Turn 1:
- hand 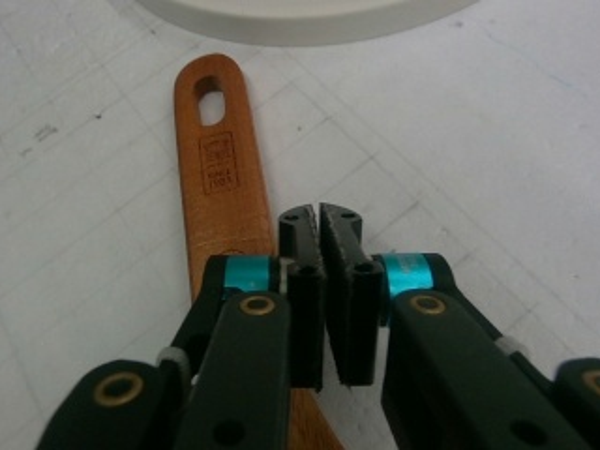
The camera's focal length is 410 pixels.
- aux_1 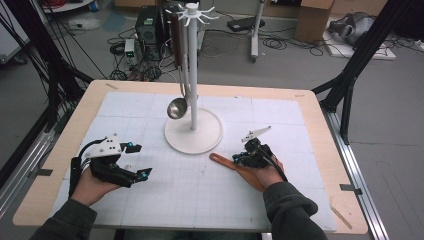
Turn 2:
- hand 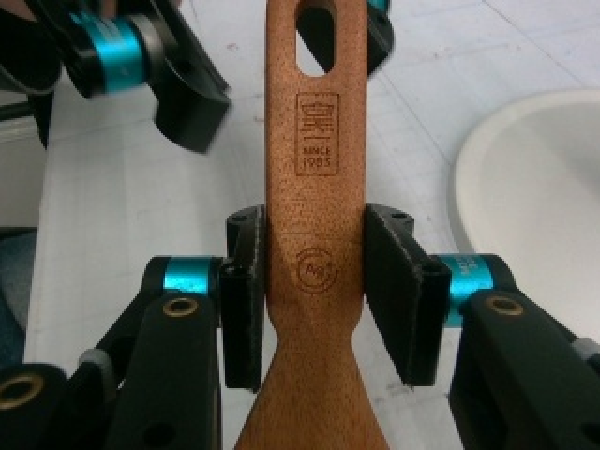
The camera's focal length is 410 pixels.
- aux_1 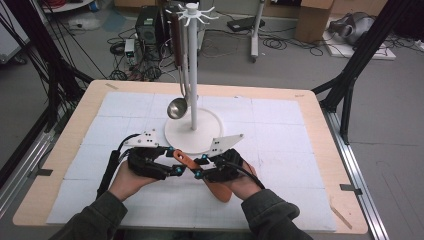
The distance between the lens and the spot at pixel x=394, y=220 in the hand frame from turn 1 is 12 cm.
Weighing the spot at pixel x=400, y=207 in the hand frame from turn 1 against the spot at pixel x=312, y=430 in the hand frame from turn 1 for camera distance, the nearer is the spot at pixel x=312, y=430 in the hand frame from turn 1.
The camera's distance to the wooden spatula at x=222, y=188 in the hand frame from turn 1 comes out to 12 cm.
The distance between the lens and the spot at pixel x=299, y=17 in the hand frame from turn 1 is 13 cm.
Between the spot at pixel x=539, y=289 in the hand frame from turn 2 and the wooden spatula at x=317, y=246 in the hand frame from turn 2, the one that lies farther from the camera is the spot at pixel x=539, y=289 in the hand frame from turn 2.
